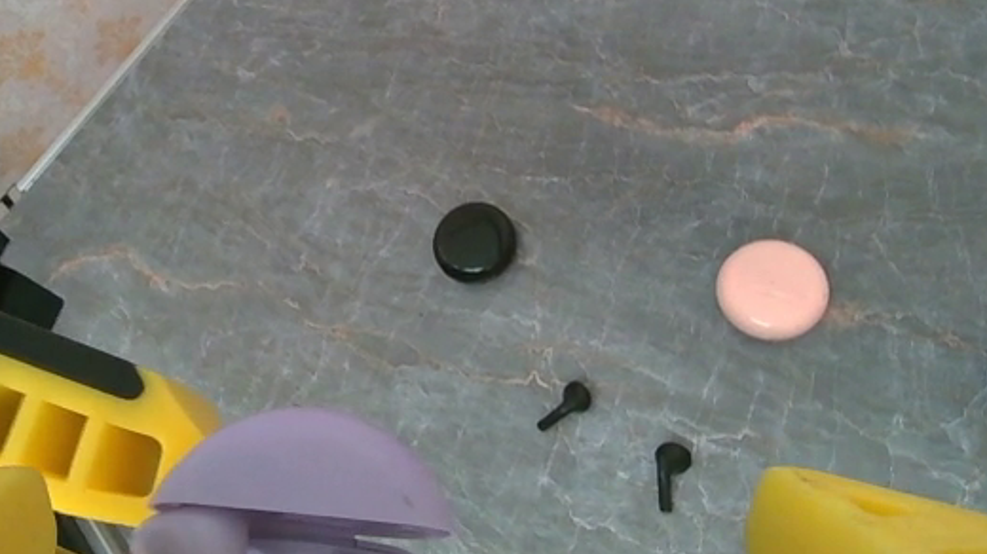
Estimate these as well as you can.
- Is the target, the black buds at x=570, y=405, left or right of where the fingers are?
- right
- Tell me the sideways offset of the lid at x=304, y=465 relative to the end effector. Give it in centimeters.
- left: 1.4 cm
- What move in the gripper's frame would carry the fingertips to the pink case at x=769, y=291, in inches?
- right: 7.0 in / down: 4.4 in / forward: 9.3 in
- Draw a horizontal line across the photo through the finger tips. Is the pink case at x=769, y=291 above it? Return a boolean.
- true
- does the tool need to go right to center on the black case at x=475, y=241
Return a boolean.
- true
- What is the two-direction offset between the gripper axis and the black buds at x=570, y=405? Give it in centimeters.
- right: 8.9 cm / down: 17.9 cm
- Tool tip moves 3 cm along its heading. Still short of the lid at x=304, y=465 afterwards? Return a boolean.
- false
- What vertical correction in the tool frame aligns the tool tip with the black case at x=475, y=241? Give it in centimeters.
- down: 12.5 cm
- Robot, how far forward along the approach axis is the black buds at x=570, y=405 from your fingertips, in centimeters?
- 23.2 cm
